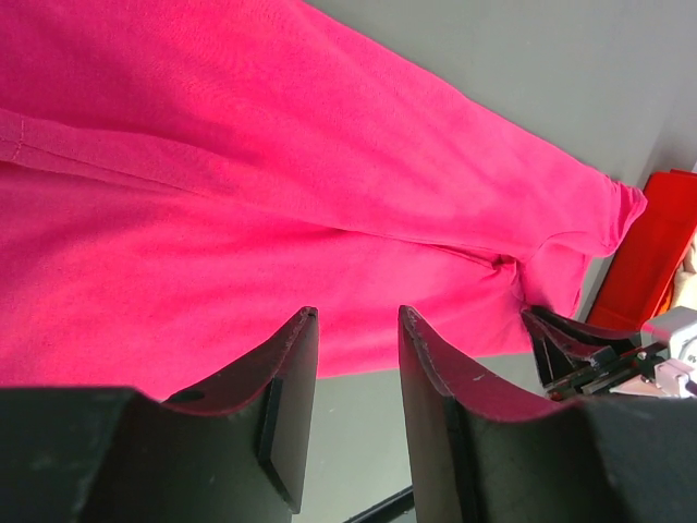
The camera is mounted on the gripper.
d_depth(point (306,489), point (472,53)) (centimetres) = 6.8
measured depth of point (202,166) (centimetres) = 18.2
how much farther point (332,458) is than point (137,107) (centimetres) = 18.6
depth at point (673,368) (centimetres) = 28.5
